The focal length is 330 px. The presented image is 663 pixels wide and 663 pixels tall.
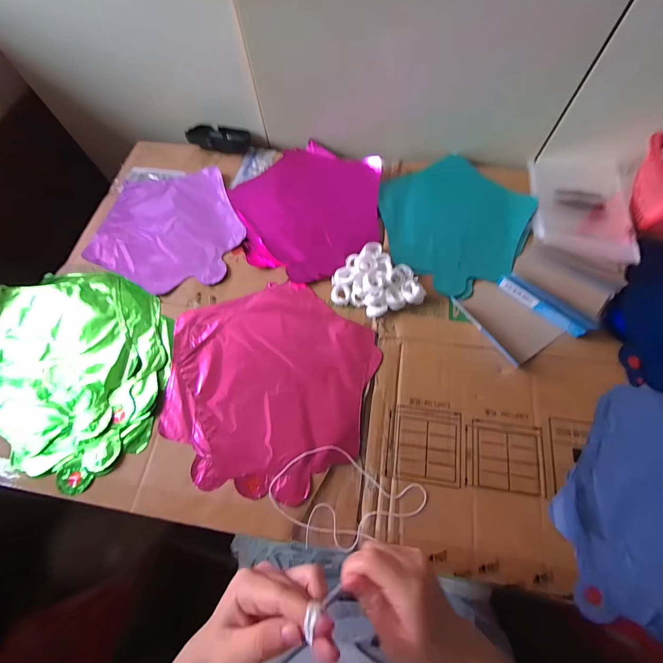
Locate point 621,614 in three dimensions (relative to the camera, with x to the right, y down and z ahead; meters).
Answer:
(0.284, 0.276, 0.320)

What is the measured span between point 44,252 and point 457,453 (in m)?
1.202

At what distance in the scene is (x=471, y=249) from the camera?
487 millimetres

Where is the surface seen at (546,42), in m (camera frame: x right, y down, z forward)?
(0.323, -0.435, 0.492)

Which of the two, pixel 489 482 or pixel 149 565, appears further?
pixel 149 565

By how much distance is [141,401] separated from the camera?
0.406 metres

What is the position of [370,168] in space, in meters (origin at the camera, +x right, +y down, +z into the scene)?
(0.063, -0.265, 0.533)

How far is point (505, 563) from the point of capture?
1.105ft

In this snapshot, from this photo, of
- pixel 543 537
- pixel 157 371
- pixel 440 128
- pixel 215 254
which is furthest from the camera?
pixel 440 128

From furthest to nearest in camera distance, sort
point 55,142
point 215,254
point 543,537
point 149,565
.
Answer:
point 55,142 → point 149,565 → point 215,254 → point 543,537

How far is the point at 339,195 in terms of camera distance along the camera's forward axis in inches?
20.55

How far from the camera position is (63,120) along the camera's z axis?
71.1 cm

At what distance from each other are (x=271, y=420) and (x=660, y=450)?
446 mm

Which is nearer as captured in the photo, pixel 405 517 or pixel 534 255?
pixel 405 517

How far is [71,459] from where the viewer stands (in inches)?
15.32

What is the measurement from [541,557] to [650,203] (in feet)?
1.614

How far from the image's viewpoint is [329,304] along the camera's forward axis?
450 mm

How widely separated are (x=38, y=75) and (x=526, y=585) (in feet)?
3.736

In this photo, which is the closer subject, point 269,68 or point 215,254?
point 215,254

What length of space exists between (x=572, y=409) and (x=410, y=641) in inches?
11.94

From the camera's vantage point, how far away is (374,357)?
415 millimetres

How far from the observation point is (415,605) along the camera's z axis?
0.772 ft

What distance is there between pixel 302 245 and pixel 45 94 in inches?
26.50
